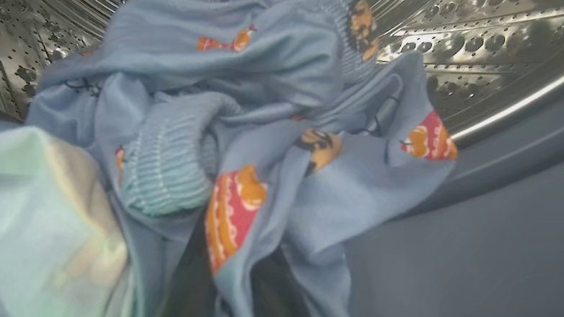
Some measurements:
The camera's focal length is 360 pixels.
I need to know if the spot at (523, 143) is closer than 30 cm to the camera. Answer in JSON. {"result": true}
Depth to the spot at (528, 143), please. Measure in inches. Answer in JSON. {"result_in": 4.8}
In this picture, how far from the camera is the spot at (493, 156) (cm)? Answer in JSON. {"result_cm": 12.9}
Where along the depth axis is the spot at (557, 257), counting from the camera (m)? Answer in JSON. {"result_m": 0.105}
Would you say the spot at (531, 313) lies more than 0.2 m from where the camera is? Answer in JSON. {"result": false}
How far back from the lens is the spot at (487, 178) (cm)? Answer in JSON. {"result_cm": 12.9}
